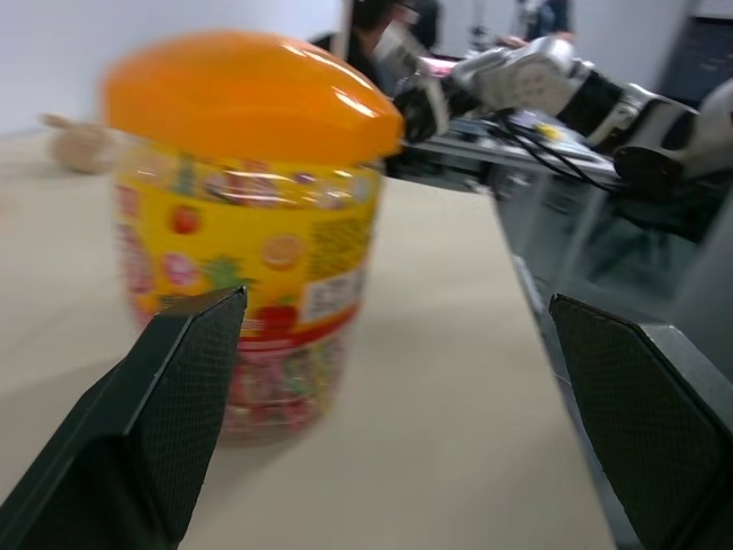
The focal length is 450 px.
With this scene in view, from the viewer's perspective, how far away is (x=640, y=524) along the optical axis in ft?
0.228

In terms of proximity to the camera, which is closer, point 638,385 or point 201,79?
point 638,385

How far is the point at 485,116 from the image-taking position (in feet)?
1.493

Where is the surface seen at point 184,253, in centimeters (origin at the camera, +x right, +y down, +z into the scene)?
(-7.6, -1.0, 19.0)

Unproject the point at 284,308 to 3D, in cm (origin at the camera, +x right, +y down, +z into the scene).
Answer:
(-3.7, 1.4, 20.5)

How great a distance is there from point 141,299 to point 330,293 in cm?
8.9

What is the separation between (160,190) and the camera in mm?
180

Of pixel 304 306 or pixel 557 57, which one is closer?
pixel 304 306

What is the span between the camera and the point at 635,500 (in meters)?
0.071

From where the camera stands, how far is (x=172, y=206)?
0.181m

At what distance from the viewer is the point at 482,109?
0.447m

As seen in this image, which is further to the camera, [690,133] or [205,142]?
[690,133]

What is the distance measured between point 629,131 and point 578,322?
385 millimetres

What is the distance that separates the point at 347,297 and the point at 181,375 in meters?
0.159

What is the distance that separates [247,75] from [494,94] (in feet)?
1.071

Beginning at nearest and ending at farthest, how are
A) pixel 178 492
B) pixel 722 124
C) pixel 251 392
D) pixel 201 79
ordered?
pixel 178 492 → pixel 201 79 → pixel 251 392 → pixel 722 124

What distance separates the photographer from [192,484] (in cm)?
7.2

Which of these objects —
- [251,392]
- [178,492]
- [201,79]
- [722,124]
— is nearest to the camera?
[178,492]

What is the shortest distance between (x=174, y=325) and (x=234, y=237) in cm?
11.8

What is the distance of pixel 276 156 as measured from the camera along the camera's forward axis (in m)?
0.172

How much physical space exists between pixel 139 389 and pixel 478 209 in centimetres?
71.1

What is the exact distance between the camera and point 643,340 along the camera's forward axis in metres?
0.071

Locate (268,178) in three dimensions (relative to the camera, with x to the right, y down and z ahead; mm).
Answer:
(-38, -38, 175)
